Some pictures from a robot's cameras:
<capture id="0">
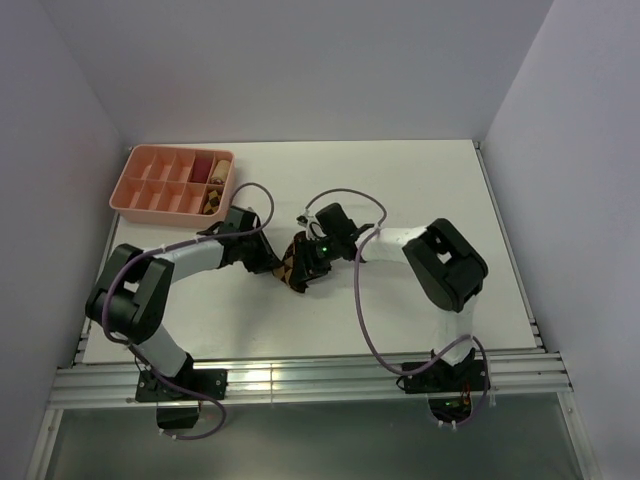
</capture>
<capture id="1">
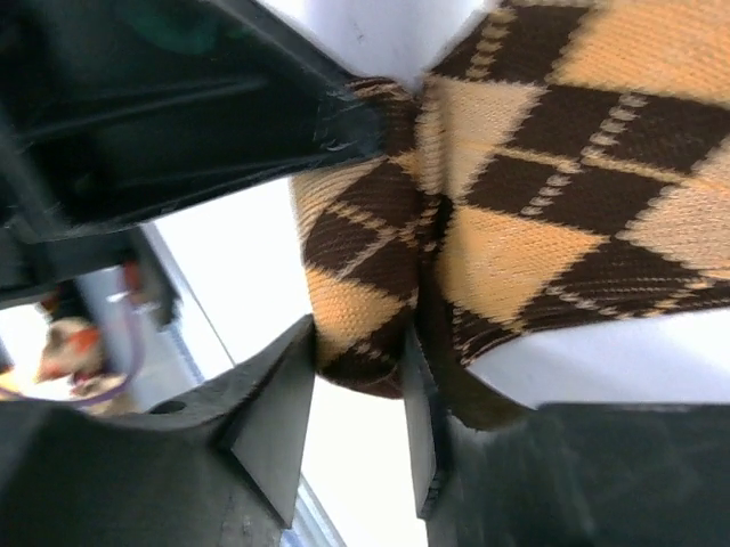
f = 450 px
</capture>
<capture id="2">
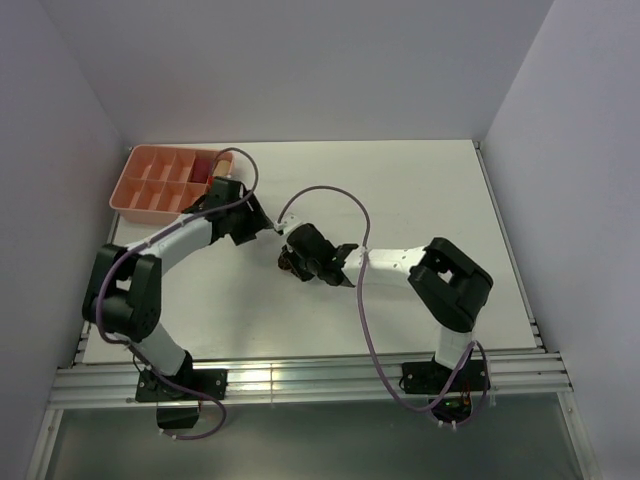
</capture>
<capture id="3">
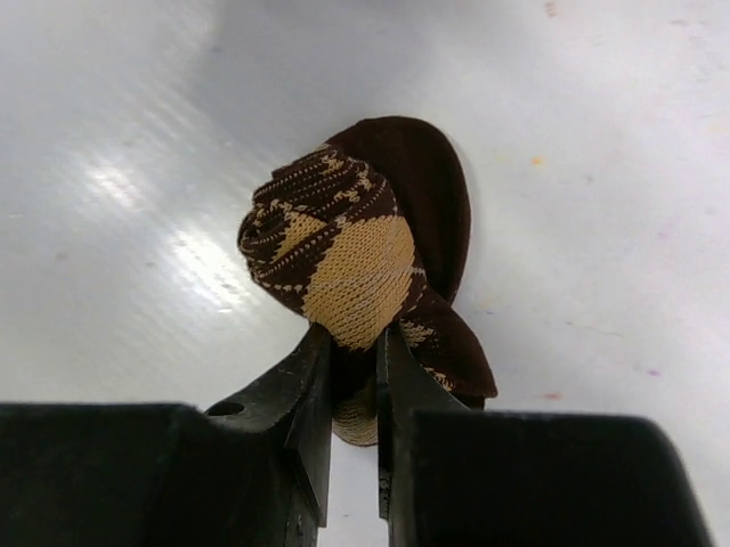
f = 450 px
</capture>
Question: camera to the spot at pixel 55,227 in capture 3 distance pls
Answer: ~170 mm.

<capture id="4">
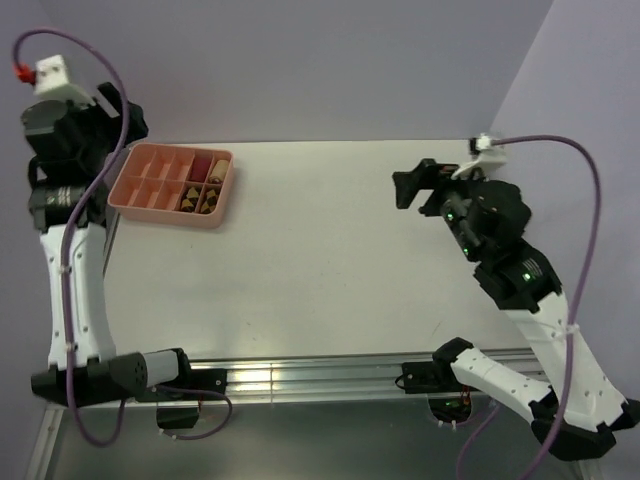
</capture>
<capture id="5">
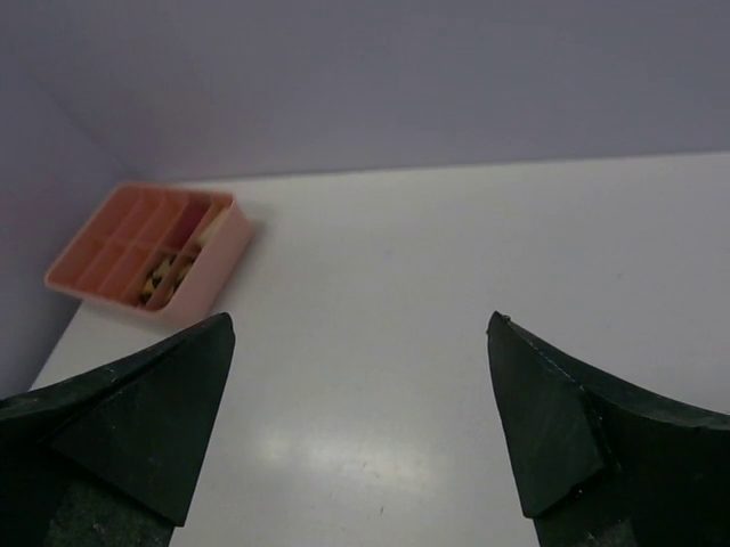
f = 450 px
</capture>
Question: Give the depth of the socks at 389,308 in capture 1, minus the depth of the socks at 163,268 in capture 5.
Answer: -590 mm.

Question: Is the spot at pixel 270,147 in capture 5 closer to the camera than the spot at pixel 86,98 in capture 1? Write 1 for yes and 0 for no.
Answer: 0

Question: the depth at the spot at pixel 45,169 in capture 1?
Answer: ~88 mm.

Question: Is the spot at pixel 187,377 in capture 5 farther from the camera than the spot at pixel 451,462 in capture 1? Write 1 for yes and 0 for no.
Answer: 1

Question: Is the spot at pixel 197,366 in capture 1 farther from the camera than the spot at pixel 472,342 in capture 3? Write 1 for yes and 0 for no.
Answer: 1

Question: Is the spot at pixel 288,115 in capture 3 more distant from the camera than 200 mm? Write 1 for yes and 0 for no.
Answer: 0

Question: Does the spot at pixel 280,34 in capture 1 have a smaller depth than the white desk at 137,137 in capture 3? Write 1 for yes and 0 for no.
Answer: 1

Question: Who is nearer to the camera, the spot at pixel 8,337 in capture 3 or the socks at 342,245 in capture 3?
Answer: The socks at 342,245 in capture 3.

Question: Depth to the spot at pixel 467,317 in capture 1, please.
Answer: ~126 mm.

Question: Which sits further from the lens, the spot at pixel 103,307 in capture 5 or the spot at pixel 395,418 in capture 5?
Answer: The spot at pixel 103,307 in capture 5.

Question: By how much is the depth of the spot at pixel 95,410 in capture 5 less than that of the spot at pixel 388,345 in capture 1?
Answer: 55 mm.

